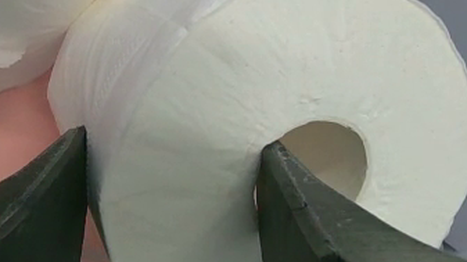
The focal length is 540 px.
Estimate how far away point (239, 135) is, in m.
0.13
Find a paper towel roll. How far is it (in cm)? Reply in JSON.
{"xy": [205, 60], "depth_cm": 12.0}
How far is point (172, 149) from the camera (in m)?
0.12
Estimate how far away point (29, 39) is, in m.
0.19
